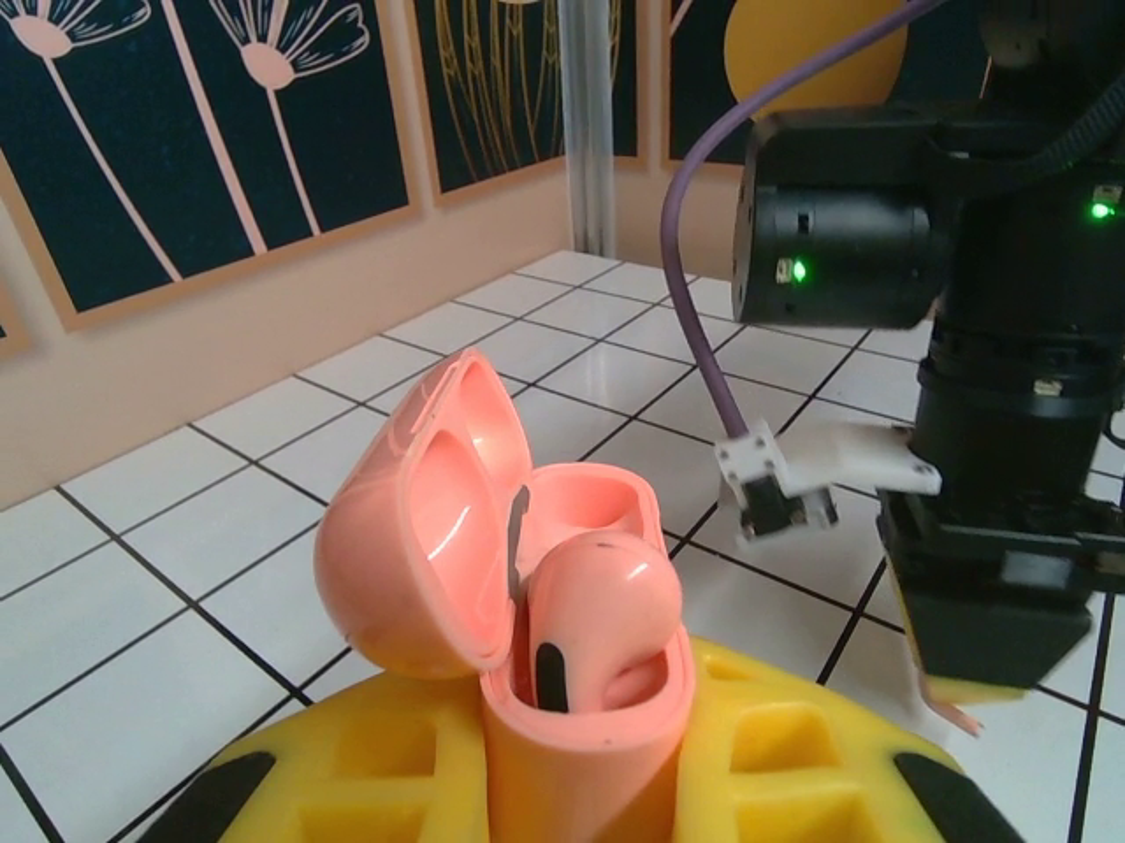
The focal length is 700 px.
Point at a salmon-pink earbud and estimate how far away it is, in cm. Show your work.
Location: (603, 592)
Endpoints: (604, 531), (604, 694)
Apparent size = 694 - 531 = 163 px
Physical size: about 1.7 cm
Distance = focal length * physical size / apparent size = 700 * 1.7 / 163 = 7.3 cm
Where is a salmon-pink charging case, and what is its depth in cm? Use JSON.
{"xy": [443, 518], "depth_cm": 7.3}
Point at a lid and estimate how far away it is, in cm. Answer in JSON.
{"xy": [415, 562], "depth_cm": 5.9}
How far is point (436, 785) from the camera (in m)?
0.059
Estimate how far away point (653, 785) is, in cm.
6.5
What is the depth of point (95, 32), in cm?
44.5
